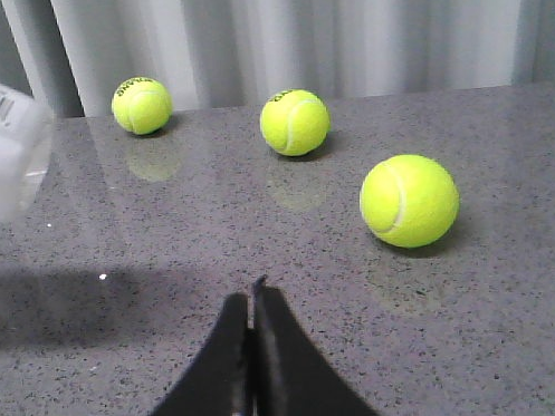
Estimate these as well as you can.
- For pixel (101, 313) and pixel (158, 190), which is farther from the camera?
A) pixel (101, 313) B) pixel (158, 190)
- B) pixel (158, 190)
- Given 20 cm, is pixel (270, 221) nearer the camera than that?
A) Yes B) No
- B) No
- How far away does pixel (480, 10) sit from the point where this was shot?
A) 62.5 cm B) 103.1 cm
- A) 62.5 cm
- Report the depth value at pixel (437, 269).
A) 27.3 cm B) 38.5 cm
- B) 38.5 cm
